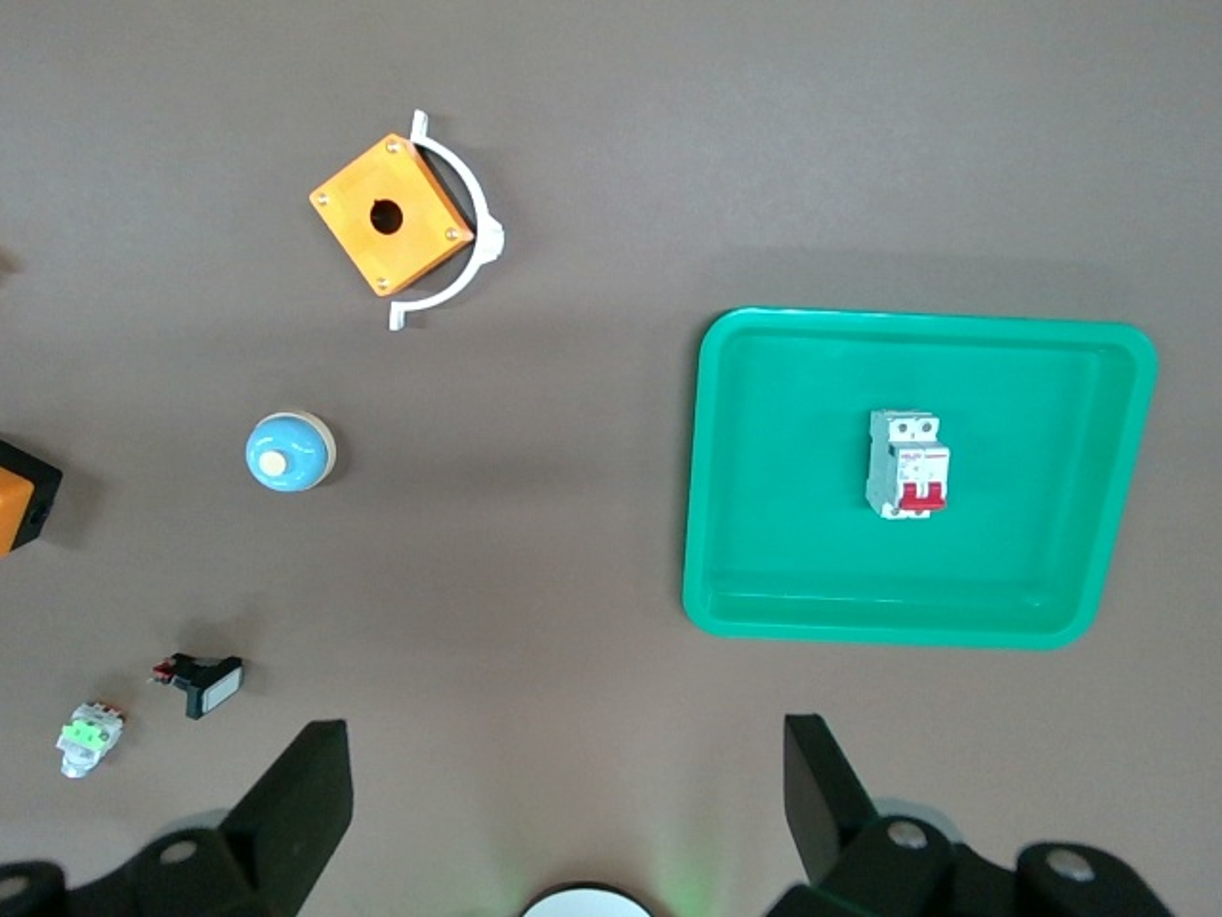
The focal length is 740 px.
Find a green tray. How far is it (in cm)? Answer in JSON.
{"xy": [1041, 402], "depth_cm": 56.7}
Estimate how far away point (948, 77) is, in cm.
50.4
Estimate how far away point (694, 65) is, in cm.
50.5
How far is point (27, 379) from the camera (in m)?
0.578
